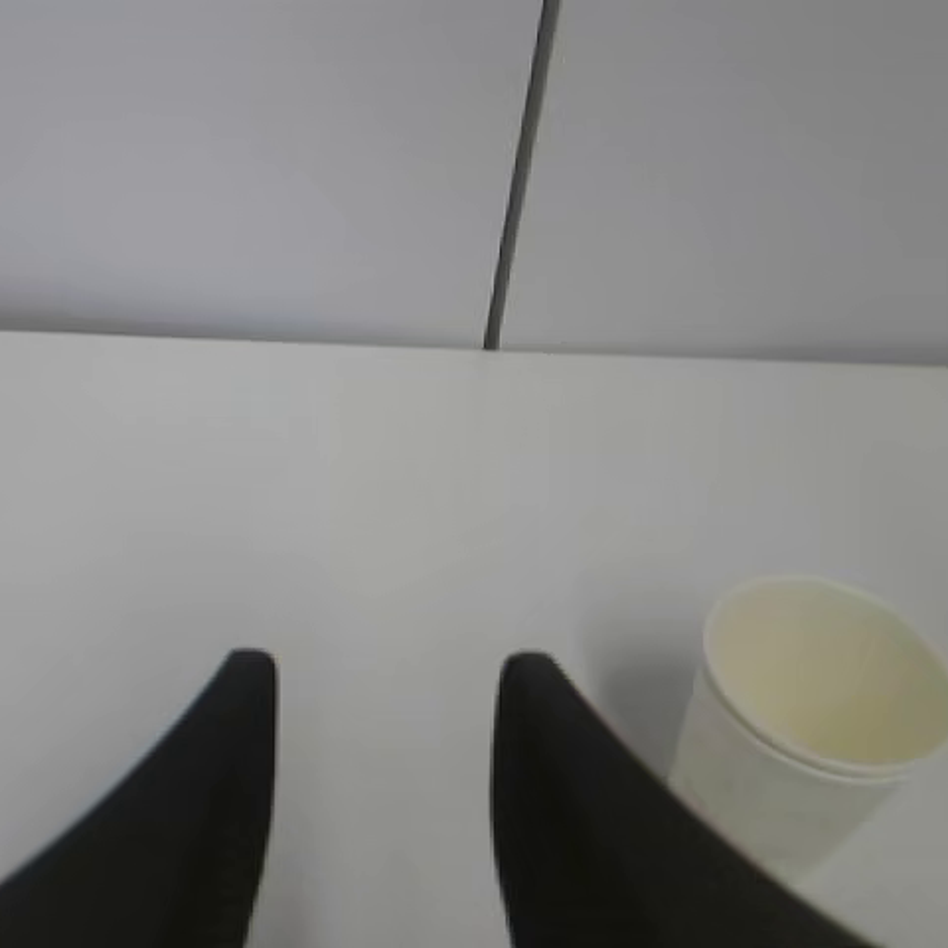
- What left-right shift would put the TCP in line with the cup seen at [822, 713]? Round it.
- My estimate is 6 in right.
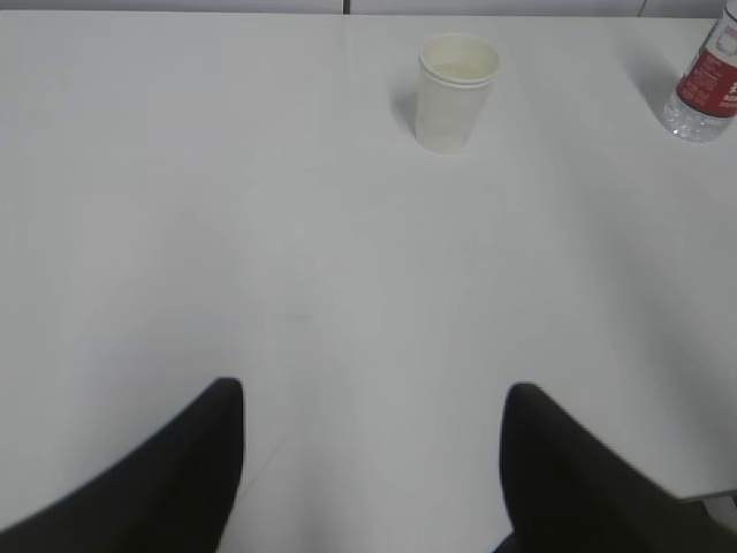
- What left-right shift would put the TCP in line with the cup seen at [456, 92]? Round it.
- My estimate is 3 in right.
